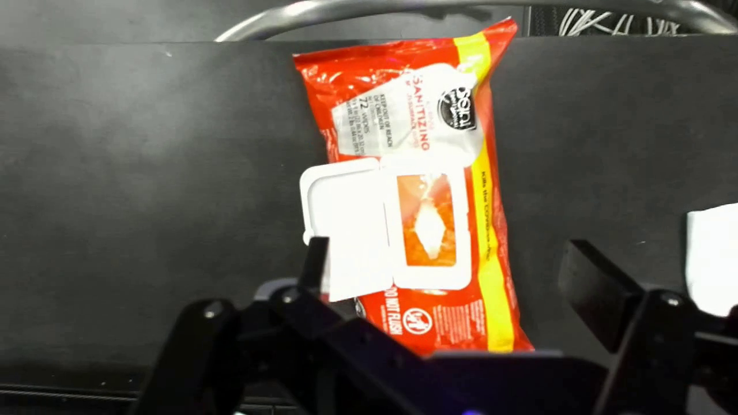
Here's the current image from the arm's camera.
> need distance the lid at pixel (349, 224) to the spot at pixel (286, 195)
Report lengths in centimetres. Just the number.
7.5
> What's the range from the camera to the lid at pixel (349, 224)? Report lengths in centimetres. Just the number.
33.5
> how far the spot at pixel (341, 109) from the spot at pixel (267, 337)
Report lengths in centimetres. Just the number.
23.6
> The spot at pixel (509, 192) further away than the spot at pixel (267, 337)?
yep
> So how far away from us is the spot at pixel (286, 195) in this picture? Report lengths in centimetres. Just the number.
37.5
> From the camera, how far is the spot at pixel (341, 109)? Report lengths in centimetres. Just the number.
32.0
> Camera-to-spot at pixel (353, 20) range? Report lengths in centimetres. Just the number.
35.8
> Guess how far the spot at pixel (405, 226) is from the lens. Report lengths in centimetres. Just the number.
33.7
